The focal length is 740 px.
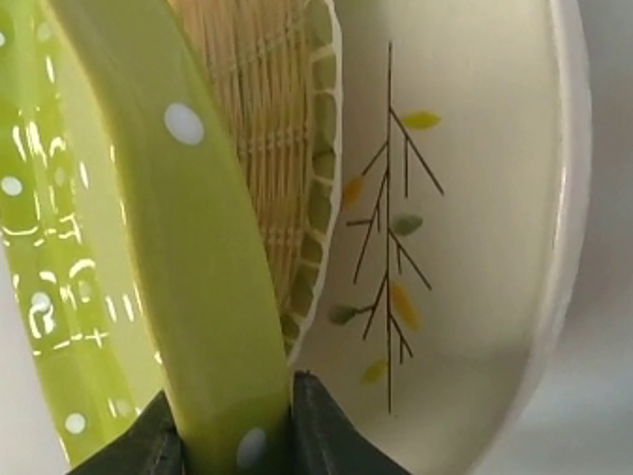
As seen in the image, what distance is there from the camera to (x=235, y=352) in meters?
0.112

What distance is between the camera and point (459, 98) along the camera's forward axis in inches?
6.64

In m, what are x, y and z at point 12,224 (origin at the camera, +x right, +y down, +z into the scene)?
(-0.095, -0.004, 0.224)

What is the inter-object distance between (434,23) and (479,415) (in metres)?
0.089

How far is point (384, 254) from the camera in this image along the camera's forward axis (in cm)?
19.2

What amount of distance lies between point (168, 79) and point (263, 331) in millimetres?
42

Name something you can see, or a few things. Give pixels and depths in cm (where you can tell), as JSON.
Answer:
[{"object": "lime plate", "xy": [104, 211]}, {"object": "cream sprig plate", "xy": [457, 211], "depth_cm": 17.0}, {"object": "straw plate", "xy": [245, 62], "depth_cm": 20.5}]

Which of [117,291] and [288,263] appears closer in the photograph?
[288,263]

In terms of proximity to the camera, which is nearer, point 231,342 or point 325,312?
point 231,342

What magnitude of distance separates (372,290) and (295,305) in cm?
2.5

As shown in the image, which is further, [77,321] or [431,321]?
[77,321]

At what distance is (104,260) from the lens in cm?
20.6

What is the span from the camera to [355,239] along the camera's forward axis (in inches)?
7.94

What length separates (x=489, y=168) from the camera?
161 millimetres

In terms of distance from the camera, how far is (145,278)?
10.3 cm

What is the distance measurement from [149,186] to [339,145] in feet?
0.239

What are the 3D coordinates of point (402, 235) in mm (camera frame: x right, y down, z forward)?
(21, 0, 186)

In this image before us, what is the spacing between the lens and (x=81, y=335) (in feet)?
0.715
